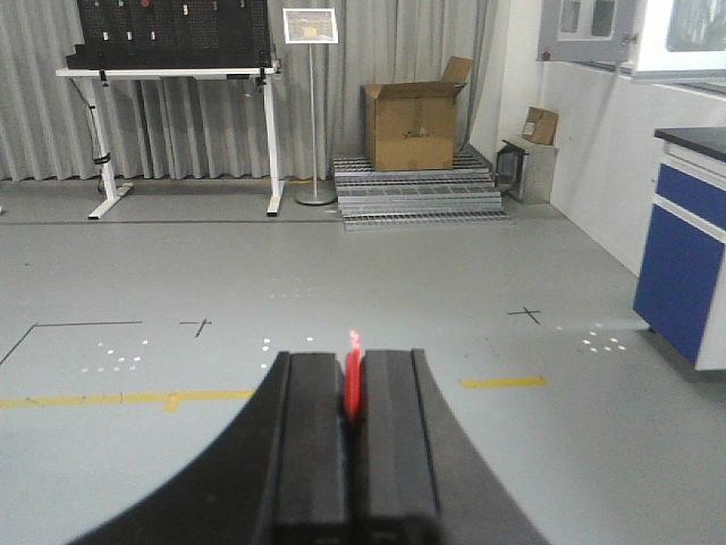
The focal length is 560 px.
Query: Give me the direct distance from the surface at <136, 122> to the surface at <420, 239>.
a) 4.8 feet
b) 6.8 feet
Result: b
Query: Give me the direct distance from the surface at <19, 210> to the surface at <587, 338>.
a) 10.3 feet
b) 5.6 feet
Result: a
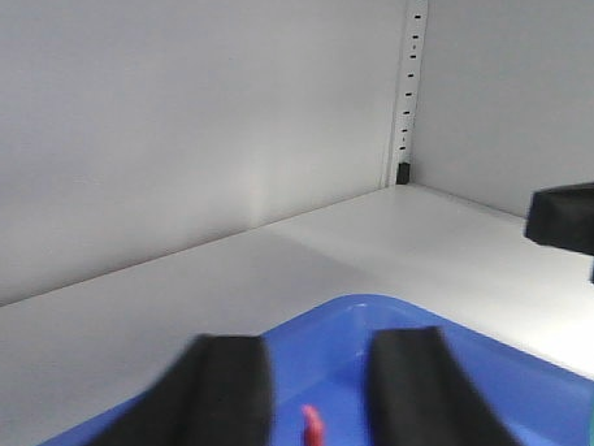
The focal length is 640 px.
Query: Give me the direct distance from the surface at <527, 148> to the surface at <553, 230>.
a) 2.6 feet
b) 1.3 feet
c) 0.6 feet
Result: b
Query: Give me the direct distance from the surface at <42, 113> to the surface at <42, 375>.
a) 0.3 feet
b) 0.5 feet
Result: b
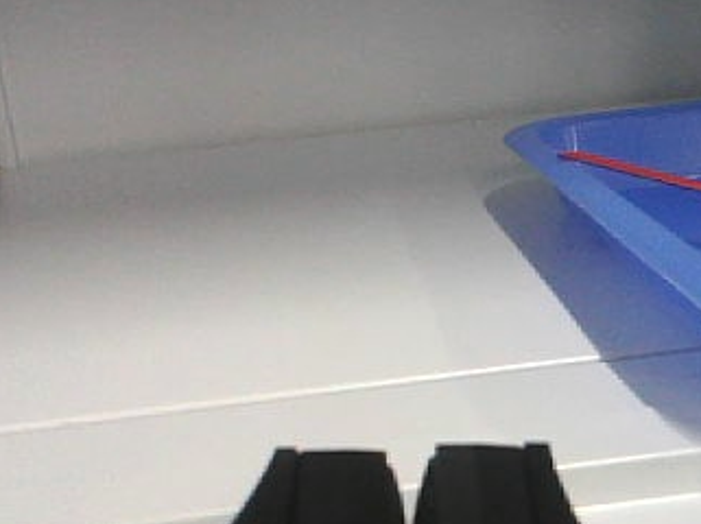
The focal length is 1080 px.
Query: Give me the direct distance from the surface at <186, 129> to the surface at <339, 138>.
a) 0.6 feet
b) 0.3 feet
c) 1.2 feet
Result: b
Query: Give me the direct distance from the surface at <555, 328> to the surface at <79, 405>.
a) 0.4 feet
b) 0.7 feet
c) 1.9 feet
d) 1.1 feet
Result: a
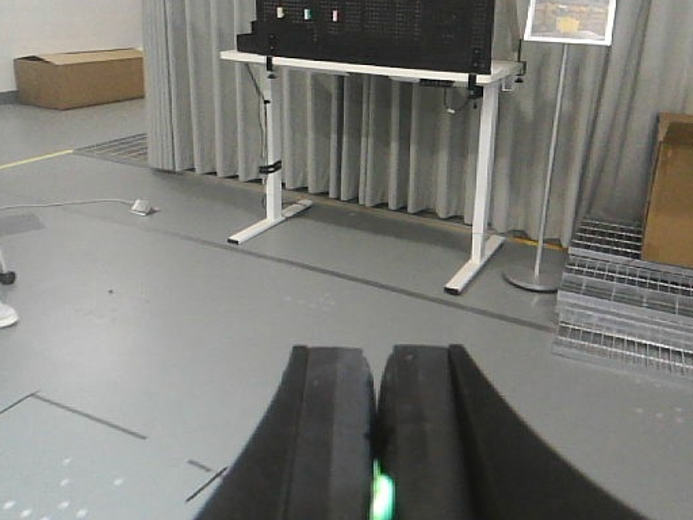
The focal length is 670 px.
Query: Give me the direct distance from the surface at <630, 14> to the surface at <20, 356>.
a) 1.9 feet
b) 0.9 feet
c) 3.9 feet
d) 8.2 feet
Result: d
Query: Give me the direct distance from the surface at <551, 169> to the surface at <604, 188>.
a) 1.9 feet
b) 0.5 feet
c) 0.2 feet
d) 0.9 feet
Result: a
